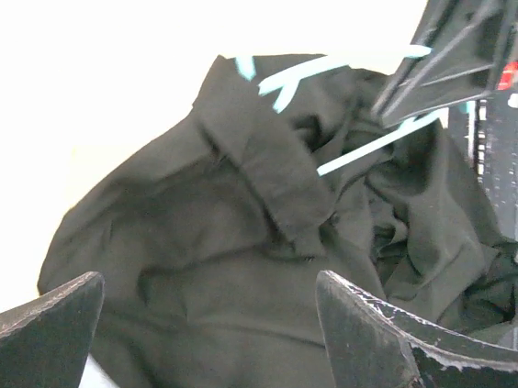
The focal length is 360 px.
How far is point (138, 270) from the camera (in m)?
0.285
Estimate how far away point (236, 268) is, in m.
0.343
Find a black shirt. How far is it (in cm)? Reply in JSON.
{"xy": [210, 232], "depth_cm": 28.9}
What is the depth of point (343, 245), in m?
0.351
